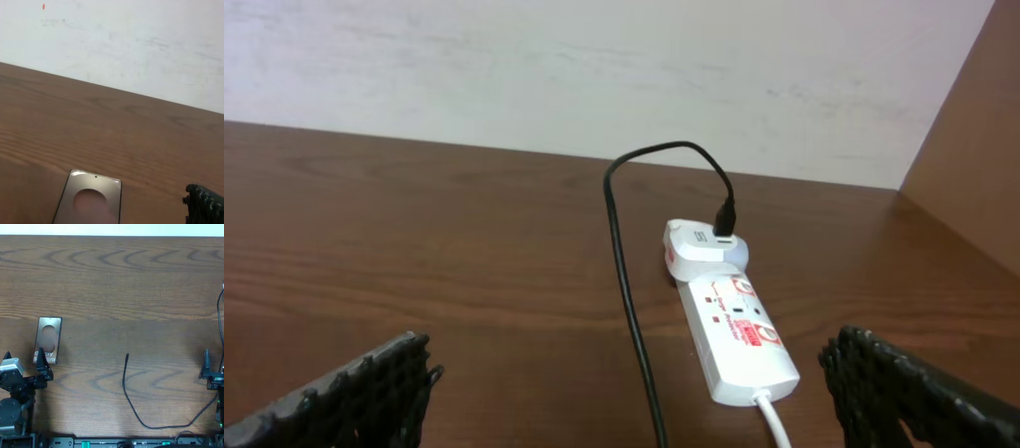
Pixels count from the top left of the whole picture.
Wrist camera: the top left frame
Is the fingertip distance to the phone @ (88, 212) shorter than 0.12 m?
no

